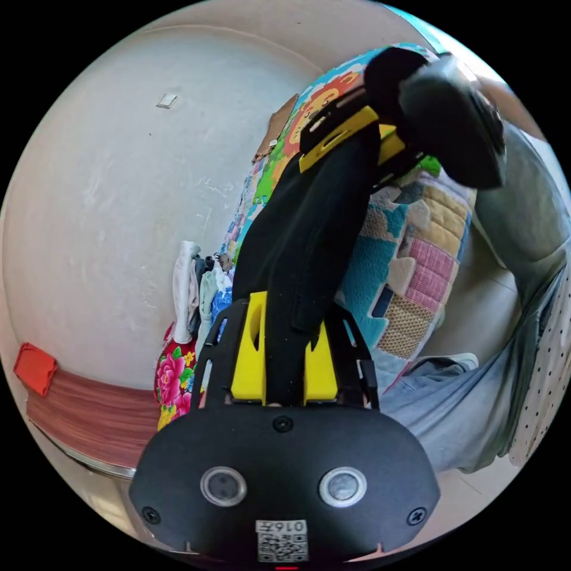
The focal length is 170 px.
Range to the spot at pixel (405, 394)?
A: 0.66 m
B: 0.32 m
C: 1.35 m
Answer: B
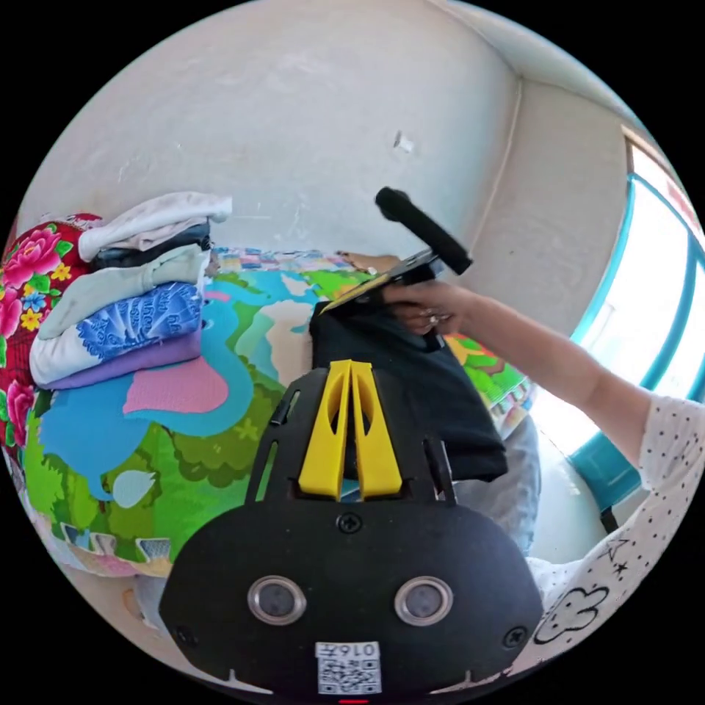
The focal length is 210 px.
Range to the spot at pixel (309, 466)?
A: 0.48 m
B: 0.25 m
C: 0.07 m
D: 0.13 m
Answer: C
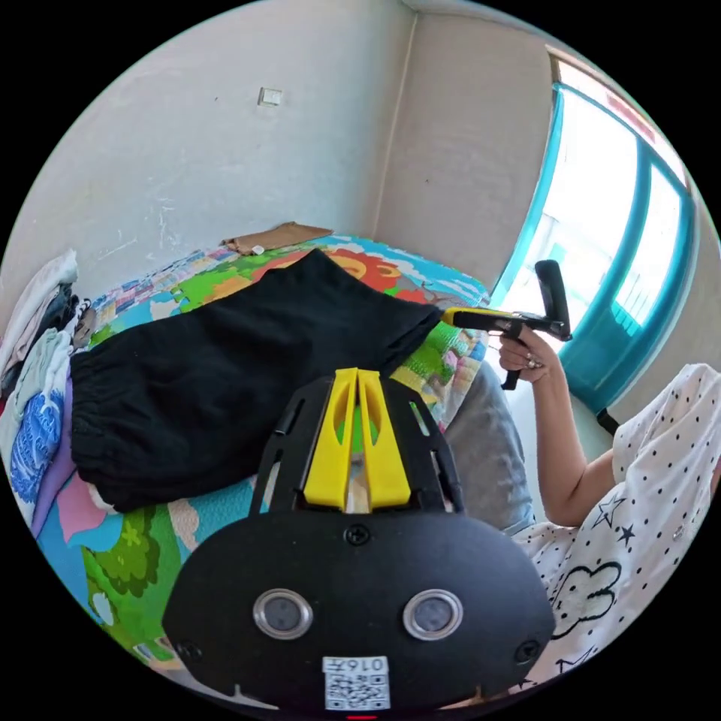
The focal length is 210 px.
Range to the spot at pixel (385, 248)?
A: 1.89 m
B: 0.41 m
C: 0.19 m
D: 0.88 m
Answer: D
